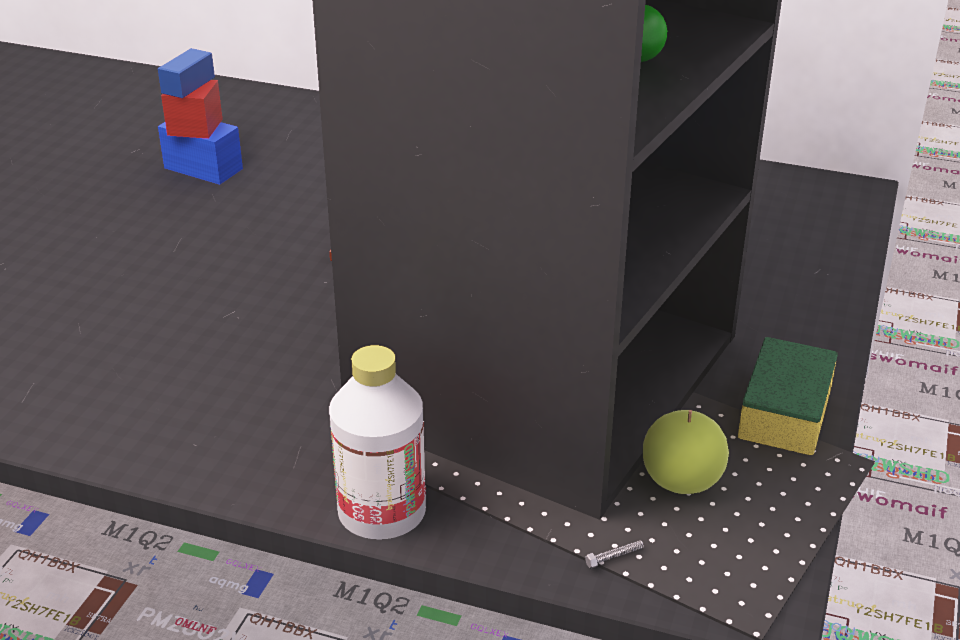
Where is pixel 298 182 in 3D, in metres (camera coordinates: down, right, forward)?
(-0.147, -0.194, 1.396)

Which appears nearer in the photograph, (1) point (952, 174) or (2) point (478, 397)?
(2) point (478, 397)

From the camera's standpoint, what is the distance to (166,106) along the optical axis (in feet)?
4.446

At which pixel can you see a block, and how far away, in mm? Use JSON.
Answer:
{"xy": [203, 154], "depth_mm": 1381}

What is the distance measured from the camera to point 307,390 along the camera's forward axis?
1.103 meters

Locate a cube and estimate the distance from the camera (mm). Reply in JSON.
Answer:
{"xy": [193, 112], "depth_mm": 1354}

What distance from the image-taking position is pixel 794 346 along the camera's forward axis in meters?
1.083

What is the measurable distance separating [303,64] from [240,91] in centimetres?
8.4

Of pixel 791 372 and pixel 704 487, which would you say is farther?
pixel 791 372

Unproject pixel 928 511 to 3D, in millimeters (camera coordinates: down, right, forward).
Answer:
(303, 709, 2064)

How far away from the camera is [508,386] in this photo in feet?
3.118

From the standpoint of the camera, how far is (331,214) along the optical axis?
95.6 cm

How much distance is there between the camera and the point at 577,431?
0.937m

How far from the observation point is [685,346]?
113.3cm

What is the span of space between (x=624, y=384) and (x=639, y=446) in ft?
0.260

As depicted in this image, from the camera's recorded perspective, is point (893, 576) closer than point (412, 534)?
No

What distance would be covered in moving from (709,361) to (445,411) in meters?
0.253

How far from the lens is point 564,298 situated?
88.0 cm

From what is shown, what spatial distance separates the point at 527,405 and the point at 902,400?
4.988 ft
